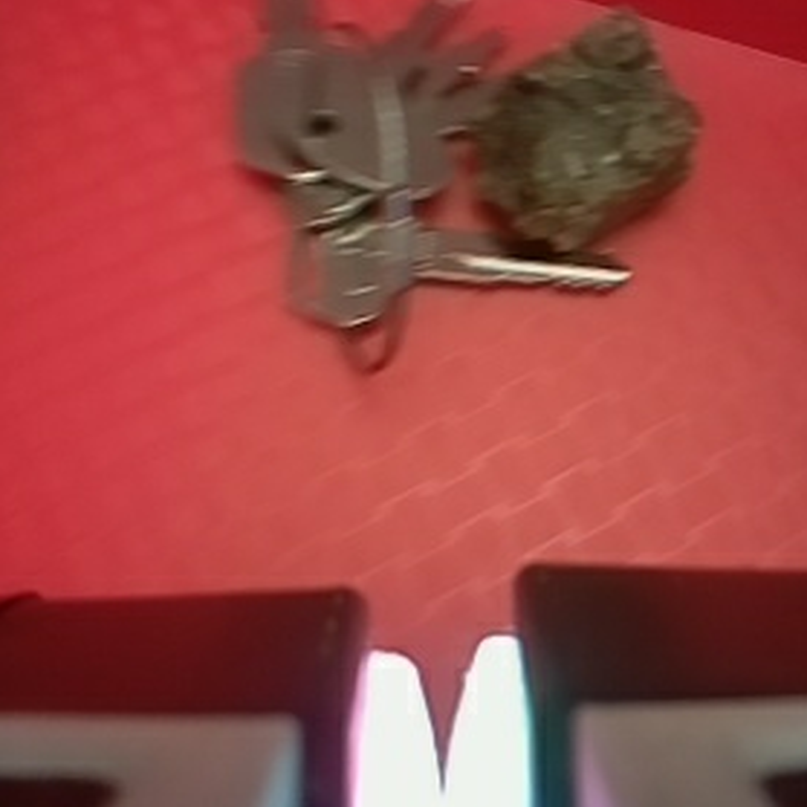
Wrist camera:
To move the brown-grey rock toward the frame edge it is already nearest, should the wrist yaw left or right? left
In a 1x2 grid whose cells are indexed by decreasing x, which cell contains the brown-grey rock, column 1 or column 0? column 0
